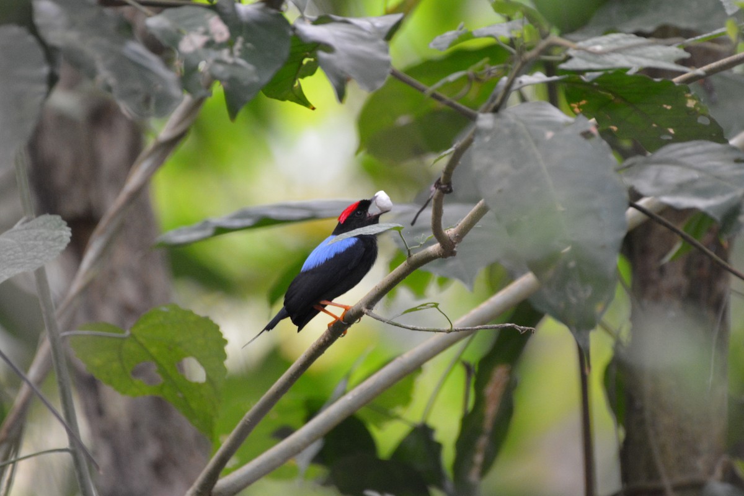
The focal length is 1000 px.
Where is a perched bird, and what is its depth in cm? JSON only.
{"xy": [334, 265], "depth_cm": 67.2}
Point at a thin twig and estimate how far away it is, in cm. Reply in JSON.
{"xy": [447, 330], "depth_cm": 51.2}
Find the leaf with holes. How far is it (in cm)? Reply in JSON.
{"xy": [643, 109], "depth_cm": 59.3}
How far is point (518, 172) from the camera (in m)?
0.45
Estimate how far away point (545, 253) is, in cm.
43.4
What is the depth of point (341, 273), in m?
0.67
